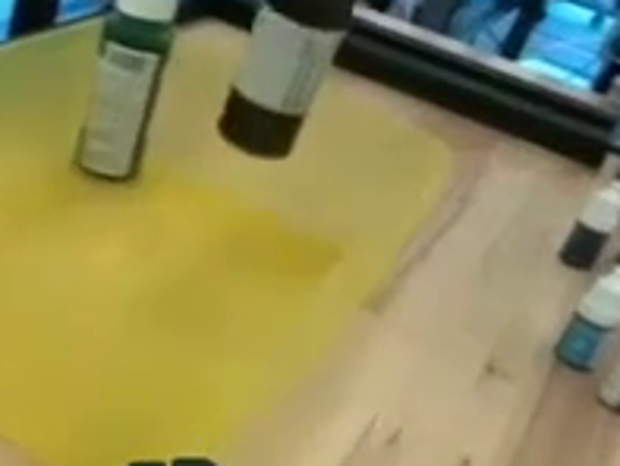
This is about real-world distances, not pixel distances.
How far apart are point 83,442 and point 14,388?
2.8 cm

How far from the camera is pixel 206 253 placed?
475 mm

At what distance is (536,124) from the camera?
0.766m

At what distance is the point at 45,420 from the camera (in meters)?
0.312

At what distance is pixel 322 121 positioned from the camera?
508 mm

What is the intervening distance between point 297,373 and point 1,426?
0.126 meters

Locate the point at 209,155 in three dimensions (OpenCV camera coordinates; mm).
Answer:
(-53, -39, 534)

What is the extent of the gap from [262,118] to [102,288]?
0.099 metres

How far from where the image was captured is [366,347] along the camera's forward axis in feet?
1.468

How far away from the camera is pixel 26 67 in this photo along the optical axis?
46.8cm

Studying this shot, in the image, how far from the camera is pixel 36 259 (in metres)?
0.422

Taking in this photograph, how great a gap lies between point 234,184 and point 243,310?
4.24 inches

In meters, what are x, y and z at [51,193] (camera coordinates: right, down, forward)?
(-0.123, -0.019, 0.476)

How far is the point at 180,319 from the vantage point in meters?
0.419

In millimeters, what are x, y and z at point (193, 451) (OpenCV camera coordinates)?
(-36, 68, 313)

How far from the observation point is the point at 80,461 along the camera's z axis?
314mm
